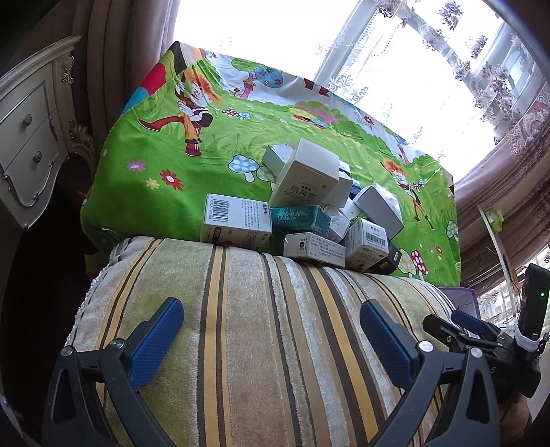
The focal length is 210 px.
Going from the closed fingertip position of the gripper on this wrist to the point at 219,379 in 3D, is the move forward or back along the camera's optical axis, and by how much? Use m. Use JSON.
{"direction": "back", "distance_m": 0.041}

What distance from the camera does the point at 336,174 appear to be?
0.687 feet

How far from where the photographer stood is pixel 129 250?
17.5 centimetres

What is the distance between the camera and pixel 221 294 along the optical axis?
0.136 metres

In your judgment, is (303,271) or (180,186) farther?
(180,186)

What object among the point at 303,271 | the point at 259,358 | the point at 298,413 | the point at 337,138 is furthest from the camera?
the point at 337,138

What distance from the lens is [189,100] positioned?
1.086 feet

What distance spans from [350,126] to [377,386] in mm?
684

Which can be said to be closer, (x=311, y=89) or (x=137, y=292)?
(x=137, y=292)

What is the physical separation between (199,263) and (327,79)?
2.610 feet

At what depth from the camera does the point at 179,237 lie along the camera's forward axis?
216 millimetres

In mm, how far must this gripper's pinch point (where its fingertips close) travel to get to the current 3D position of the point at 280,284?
29

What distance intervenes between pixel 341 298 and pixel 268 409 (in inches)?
4.30

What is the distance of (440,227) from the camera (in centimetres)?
47.1

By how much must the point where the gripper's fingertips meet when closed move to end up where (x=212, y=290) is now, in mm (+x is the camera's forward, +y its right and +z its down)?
(7, -39, 1)

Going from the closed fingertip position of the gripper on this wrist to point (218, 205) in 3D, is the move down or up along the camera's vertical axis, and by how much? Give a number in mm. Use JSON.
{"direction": "up", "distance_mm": 67}

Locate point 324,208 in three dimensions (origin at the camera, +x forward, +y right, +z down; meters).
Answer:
(0.262, 0.067, -0.038)

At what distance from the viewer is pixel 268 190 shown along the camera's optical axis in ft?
0.970

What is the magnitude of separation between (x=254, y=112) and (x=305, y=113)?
18.8cm

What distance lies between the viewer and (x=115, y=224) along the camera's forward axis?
0.196 meters

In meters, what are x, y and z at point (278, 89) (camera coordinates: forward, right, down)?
(0.538, 0.023, -0.456)

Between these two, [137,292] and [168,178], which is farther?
[168,178]

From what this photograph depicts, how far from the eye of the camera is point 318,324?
135 mm

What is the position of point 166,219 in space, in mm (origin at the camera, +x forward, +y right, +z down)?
(212, -115, -20)

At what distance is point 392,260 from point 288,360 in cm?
22.8

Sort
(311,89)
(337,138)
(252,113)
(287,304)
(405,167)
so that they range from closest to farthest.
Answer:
(287,304), (252,113), (337,138), (311,89), (405,167)
